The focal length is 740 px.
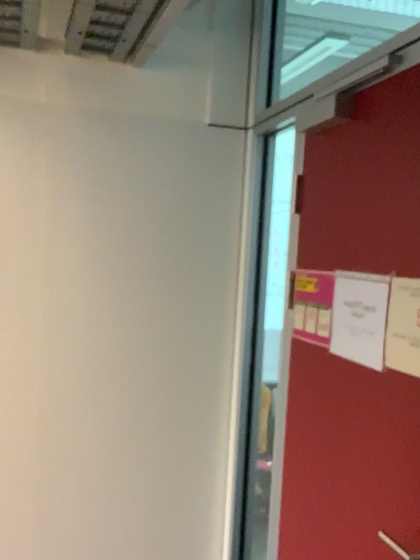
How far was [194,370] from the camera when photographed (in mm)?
2879

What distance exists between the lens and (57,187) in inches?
107

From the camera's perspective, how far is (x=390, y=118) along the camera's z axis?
177 cm

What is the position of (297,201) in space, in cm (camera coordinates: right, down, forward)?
(27, -24, 228)

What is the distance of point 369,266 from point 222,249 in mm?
1123

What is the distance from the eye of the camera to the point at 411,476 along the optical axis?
5.19 feet

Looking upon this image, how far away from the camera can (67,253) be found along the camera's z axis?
2.73 metres

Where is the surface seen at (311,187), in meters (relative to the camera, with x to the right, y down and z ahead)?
(0.30, -0.27, 2.20)

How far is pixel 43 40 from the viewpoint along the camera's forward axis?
7.84 ft

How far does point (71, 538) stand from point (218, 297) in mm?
1075

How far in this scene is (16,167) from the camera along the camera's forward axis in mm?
2673

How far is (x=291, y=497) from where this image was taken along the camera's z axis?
7.42ft

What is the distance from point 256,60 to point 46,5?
818 mm

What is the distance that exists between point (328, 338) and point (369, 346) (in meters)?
0.26

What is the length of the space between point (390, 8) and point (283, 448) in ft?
8.12

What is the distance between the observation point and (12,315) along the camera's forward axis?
2689 mm

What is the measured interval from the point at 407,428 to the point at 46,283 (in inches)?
60.8

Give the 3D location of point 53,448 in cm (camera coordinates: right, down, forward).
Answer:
(-58, 63, 275)
